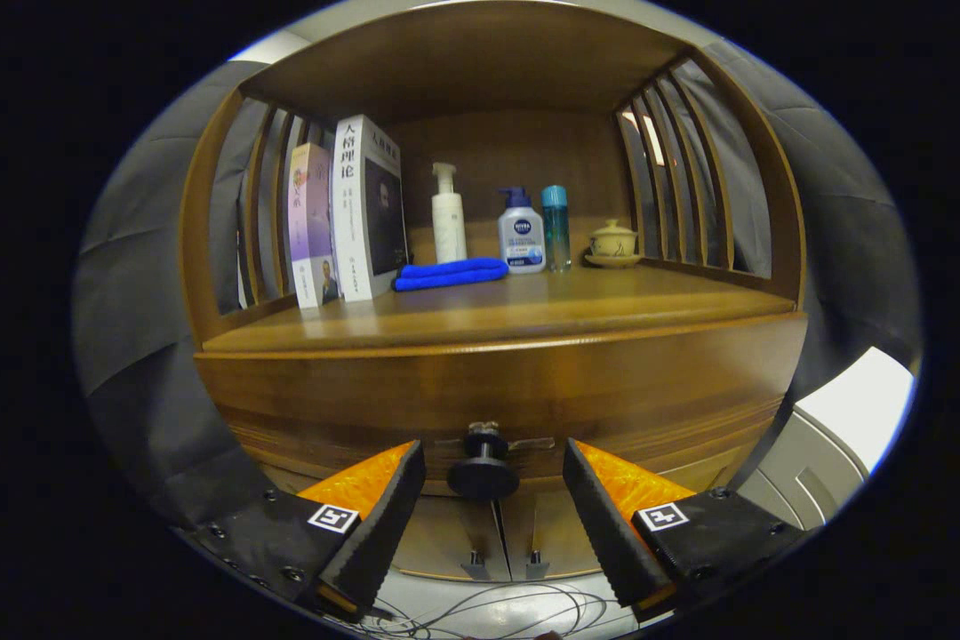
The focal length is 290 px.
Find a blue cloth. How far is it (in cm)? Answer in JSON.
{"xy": [477, 269], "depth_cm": 33.8}
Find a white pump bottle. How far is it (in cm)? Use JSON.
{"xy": [445, 201], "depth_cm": 36.2}
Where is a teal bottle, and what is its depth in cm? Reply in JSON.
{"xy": [552, 194], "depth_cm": 36.2}
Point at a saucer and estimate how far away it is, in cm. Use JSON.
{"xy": [608, 260], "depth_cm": 40.0}
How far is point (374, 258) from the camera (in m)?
0.305
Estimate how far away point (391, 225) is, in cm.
36.1
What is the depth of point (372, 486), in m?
0.091
